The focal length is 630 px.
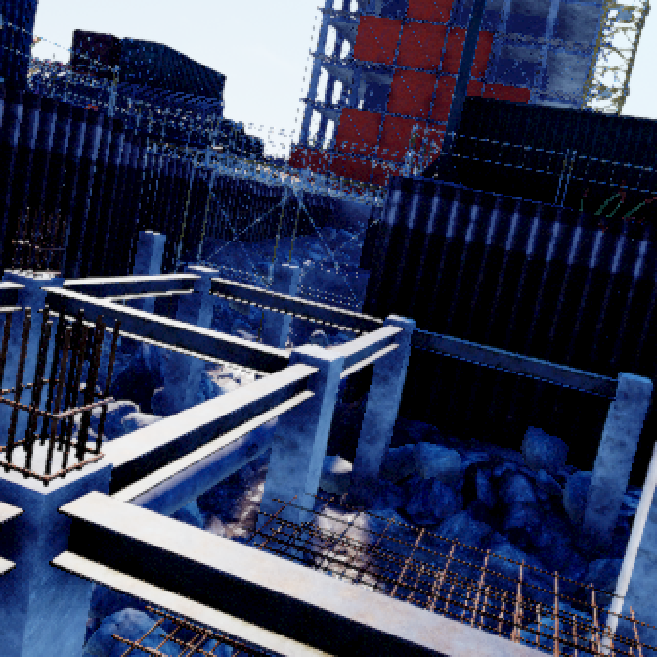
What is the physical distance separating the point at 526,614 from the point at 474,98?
40.9 ft

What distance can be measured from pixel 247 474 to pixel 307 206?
94.6 feet

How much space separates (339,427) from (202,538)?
12.5 meters

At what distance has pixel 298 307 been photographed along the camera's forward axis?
14519 mm

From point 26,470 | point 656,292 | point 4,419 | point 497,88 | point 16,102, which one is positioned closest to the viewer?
point 26,470

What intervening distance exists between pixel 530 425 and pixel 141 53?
28.3m

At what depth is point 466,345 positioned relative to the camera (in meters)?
13.2

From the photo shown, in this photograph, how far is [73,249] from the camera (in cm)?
1762

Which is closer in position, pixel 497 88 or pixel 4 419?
pixel 4 419

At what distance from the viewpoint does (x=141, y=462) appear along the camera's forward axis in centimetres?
548

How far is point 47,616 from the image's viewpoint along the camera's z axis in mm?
4403

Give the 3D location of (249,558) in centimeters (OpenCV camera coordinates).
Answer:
(-46, 140, 399)

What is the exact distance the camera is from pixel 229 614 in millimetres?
4012

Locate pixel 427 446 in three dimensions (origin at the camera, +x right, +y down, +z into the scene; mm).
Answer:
(2317, 2651, 14192)

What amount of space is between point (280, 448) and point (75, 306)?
4.12 metres

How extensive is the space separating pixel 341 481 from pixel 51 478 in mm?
10930

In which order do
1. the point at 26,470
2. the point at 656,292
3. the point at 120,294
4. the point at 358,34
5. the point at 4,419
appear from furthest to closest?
the point at 358,34
the point at 656,292
the point at 120,294
the point at 4,419
the point at 26,470

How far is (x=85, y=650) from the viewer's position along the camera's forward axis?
9.17 meters

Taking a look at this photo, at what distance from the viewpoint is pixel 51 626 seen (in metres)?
4.47

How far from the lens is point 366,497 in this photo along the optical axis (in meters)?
14.2

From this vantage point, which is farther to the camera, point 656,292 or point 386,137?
point 386,137

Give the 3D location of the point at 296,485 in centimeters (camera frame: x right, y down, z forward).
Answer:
(-40, 220, 909)
